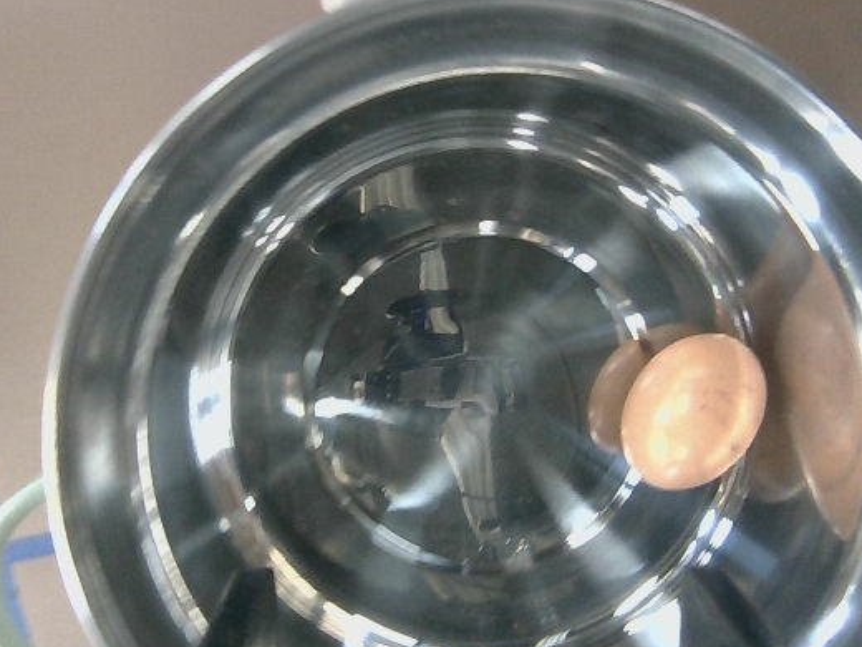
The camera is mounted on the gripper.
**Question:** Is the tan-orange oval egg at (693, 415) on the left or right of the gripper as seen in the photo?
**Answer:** right

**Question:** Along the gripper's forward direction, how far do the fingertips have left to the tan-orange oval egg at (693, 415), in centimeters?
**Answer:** 11cm

